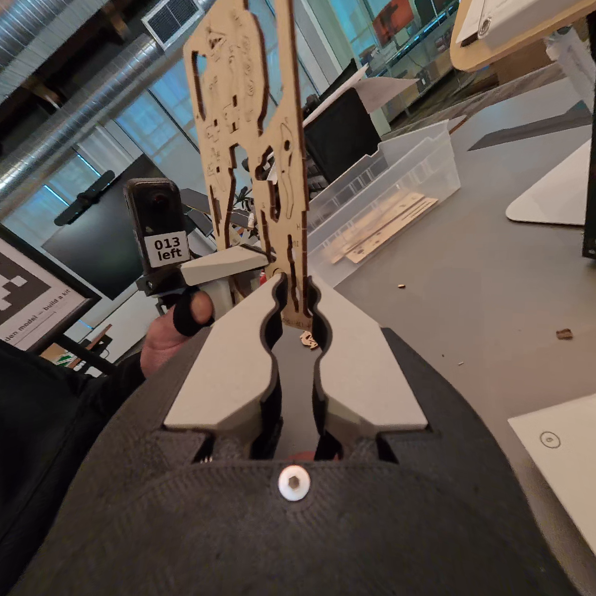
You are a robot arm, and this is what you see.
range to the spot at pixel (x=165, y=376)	2.9 in.
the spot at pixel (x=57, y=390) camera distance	10.5 in.
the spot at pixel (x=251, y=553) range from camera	1.6 in.
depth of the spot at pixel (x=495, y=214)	12.8 in.
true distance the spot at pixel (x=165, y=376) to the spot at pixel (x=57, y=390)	11.4 in.
